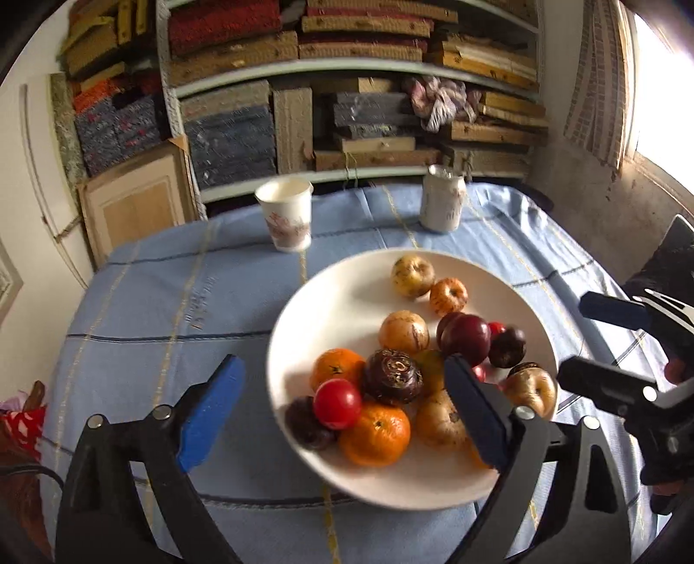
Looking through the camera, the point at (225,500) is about 139 mm away.
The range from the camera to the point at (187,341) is 250 mm.
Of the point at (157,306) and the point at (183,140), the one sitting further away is the point at (183,140).
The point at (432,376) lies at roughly 177 mm from the camera.
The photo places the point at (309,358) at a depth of 222 mm.
